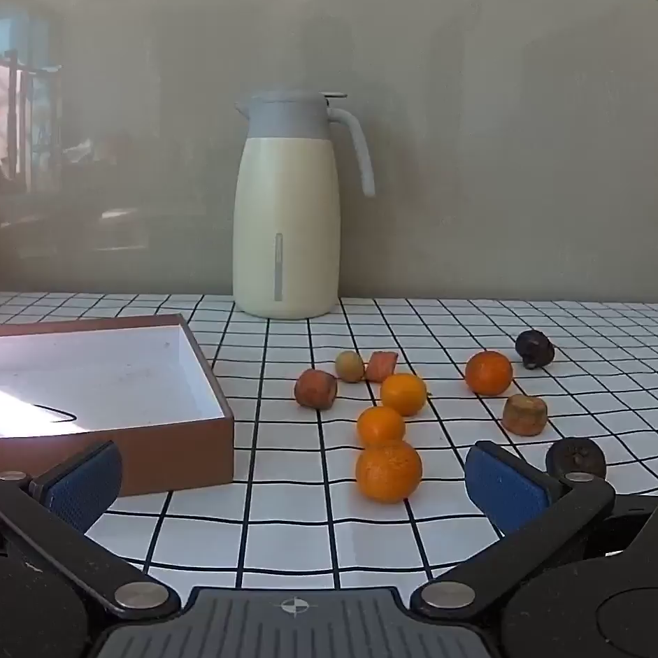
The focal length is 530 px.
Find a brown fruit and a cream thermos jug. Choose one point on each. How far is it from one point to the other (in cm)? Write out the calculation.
Brown fruit: at (526, 415), depth ≈ 36.0 cm
Cream thermos jug: at (286, 203), depth ≈ 58.6 cm
Offset in the image plane ≈ 27.3 cm
Depth offset = 58.6 - 36.0 = 22.6 cm
Straight-line distance = sqrt(offset in the image plane^2 + depth offset^2) = sqrt(27.3^2 + 22.6^2) = 35.4 cm
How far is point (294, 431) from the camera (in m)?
0.375
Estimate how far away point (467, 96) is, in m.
0.677
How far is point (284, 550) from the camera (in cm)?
25.2
